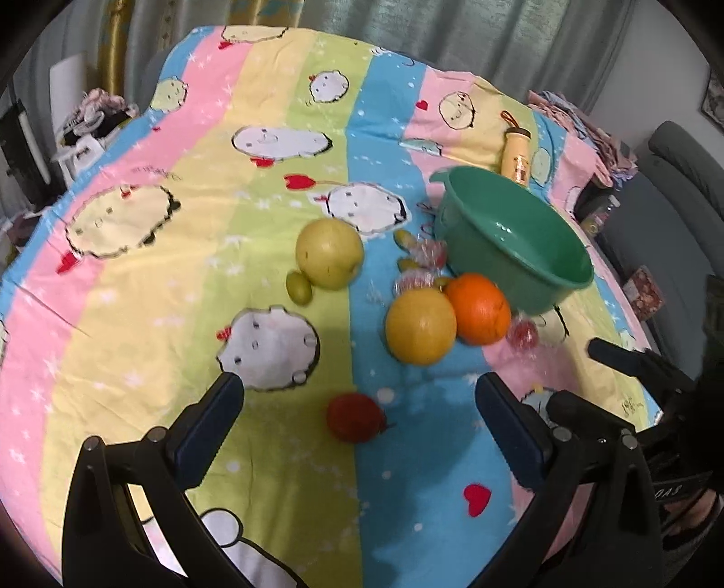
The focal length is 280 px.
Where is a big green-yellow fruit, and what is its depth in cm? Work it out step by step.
Pixel: (330, 252)
Edge pixels: (318, 286), (340, 220)
Size in the image = √((340 − 318)² + (286 − 220)²) = 70 px
True size ≈ 5.5 cm
Distance from the camera = focal length × true size / size in the image = 280 × 5.5 / 70 = 22.0 cm
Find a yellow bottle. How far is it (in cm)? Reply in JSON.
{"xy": [516, 152], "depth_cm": 49.1}
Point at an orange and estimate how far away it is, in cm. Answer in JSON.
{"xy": [481, 307], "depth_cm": 19.5}
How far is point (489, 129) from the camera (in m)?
0.51
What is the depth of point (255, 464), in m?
0.13
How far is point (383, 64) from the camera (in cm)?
42.4
